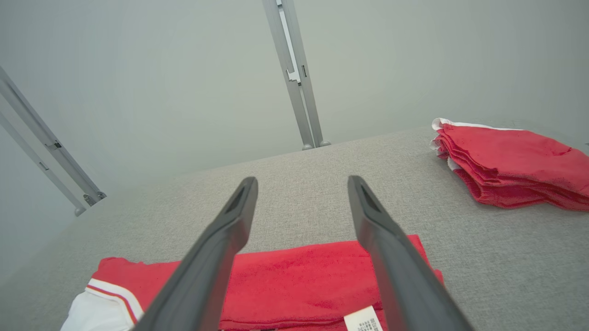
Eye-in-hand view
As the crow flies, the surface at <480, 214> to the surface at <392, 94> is 21.3 inches.
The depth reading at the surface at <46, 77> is 29.8 inches.
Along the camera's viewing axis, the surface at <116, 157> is 36.1 inches out.
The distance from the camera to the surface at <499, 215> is 9.6 inches.
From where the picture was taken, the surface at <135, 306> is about 9.3 inches away.
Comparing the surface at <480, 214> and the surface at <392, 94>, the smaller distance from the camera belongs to the surface at <480, 214>.
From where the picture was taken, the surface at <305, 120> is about 30.8 inches away.
